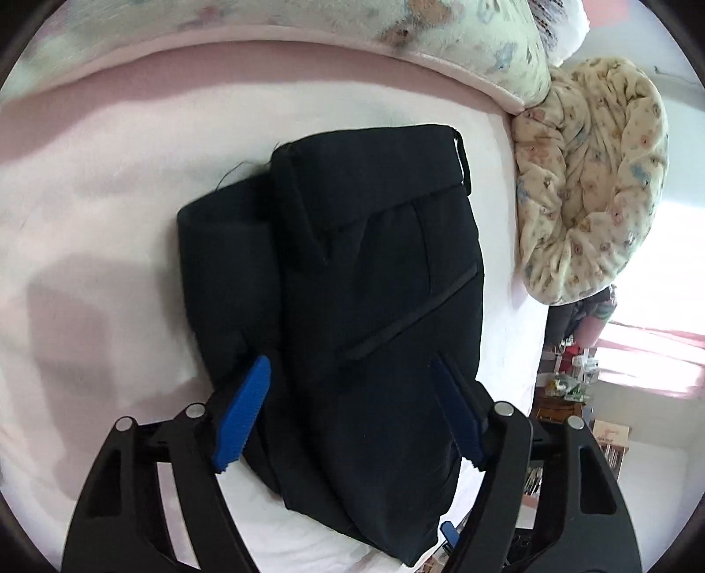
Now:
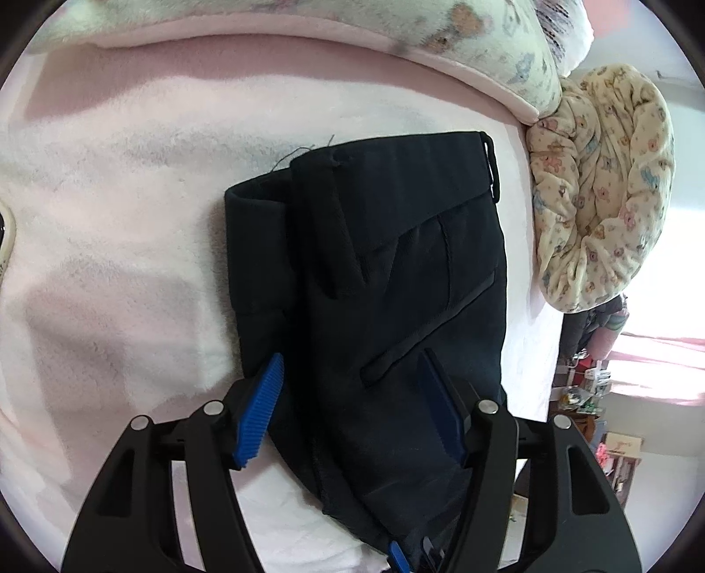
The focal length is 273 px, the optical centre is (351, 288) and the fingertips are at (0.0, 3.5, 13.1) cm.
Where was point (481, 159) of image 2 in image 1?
[452, 153]
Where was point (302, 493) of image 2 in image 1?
[265, 490]
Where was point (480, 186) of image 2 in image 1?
[452, 177]
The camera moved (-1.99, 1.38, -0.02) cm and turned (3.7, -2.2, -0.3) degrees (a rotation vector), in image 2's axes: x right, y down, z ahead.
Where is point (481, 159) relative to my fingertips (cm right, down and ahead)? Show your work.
In image 1: (452, 153)
Lens distortion: too large to triangulate
Estimated depth ≈ 14.6 cm
Right of the camera ≈ 8.4 cm
Down from the camera ≈ -8.3 cm
Offset = (right, down, depth) - fingertips = (8.4, -8.3, 14.6) - (0.0, 3.5, 13.1) = (8.4, -11.8, 1.5) cm
Is that point where the fingertips would close? no
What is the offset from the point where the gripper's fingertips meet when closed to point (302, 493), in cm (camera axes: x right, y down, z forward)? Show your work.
In image 1: (265, 490)
Lens distortion: too large to triangulate
Estimated depth ≈ 14.0 cm
Right of the camera ≈ -3.2 cm
Down from the camera ≈ 13.5 cm
Offset = (right, down, depth) - fingertips = (-3.2, 13.5, 14.0) - (0.0, 3.5, 13.1) = (-3.2, 10.0, 0.9) cm
Is that point where the fingertips would close? no
